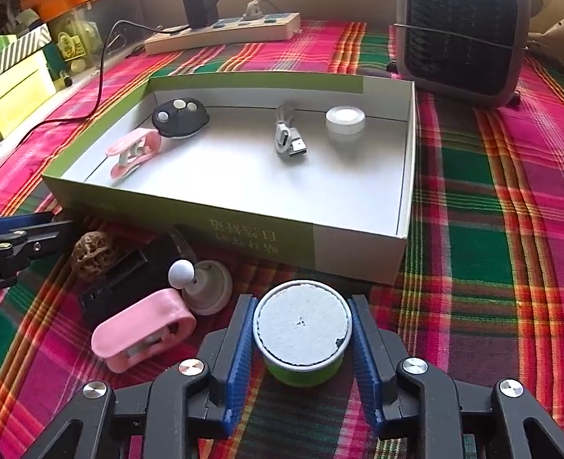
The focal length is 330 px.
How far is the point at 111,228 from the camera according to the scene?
195mm

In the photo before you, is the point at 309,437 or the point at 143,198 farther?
the point at 143,198

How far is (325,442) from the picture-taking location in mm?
107

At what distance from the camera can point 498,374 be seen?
0.358 feet

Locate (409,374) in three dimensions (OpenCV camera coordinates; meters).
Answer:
(0.032, 0.037, 0.073)

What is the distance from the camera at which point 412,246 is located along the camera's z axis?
0.16 meters

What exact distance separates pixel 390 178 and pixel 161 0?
0.66 meters

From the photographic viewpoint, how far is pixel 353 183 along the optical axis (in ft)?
0.63

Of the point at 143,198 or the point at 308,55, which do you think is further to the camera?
the point at 308,55

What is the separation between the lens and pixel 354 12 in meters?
0.47

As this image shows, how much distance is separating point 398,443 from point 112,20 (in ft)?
2.46

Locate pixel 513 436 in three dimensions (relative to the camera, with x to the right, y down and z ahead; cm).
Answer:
(4.8, 4.5, 4.6)

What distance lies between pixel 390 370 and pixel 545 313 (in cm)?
11.3

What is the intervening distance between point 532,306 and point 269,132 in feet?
0.68

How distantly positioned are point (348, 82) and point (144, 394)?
8.99 inches

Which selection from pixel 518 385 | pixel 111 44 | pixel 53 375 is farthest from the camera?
pixel 111 44

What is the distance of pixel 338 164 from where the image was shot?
204 mm

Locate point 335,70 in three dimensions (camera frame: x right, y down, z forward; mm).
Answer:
(54, -165, 309)

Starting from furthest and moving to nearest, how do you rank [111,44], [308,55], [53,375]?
1. [111,44]
2. [308,55]
3. [53,375]

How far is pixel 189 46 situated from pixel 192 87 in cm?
24.4

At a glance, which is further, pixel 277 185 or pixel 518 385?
pixel 277 185

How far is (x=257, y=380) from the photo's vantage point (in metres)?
0.13

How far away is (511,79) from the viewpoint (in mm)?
203
